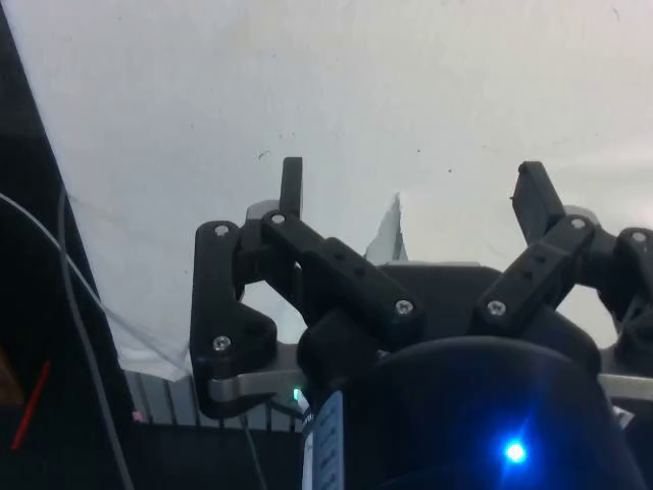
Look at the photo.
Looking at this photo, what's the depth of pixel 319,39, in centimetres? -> 56.0 centimetres
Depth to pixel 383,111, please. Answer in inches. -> 24.0 inches
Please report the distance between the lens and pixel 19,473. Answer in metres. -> 1.073 metres
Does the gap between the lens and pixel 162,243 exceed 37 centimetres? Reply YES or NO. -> YES
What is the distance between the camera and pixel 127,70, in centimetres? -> 59.2 centimetres
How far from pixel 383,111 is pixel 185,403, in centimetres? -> 62.3 centimetres
